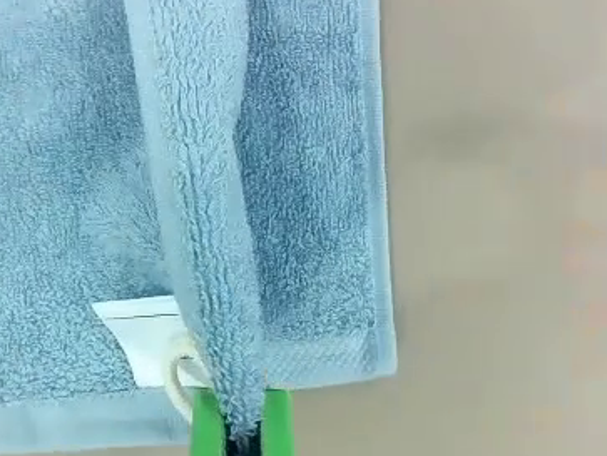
What's the depth to the white label at pixel (142, 334)? 0.194 meters
From the surface at (84, 27), how far is the white label at pixel (142, 334)? 0.101 meters
What's the camera's distance to the surface at (477, 32)? 0.183 meters
How far does the camera sit from the surface at (84, 27)? 0.167 meters
In the actual world, the surface at (549, 45) is how far from the surface at (484, 2)? 0.027 meters
Give the 3D distance separating the surface at (54, 321) and the surface at (174, 69). 0.100 meters
Please give distance of the surface at (477, 32) from the surface at (9, 84). 0.148 meters
